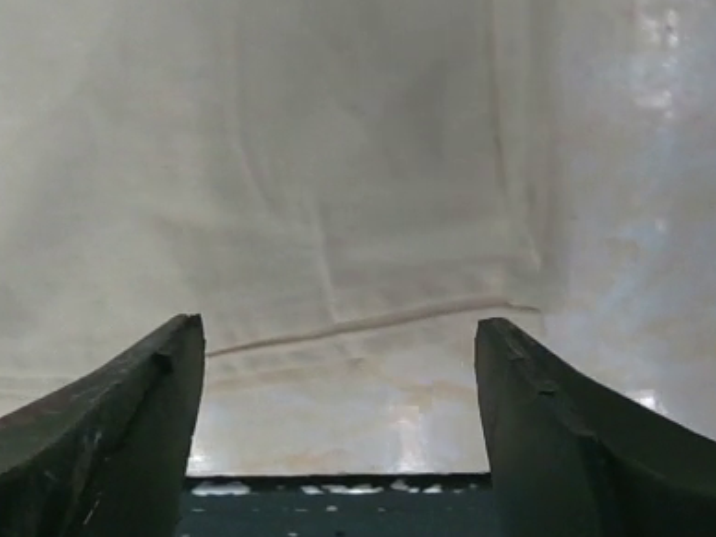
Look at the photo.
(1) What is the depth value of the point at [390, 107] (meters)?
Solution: 0.173 meters.
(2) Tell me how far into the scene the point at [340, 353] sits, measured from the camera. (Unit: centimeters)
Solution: 20.9 centimeters.
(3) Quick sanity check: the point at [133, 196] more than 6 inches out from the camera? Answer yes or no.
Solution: Yes.
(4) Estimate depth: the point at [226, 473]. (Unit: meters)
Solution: 0.240 meters.
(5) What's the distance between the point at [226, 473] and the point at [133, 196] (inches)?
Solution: 3.9 inches.
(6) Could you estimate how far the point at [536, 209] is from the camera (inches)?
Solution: 7.1 inches.
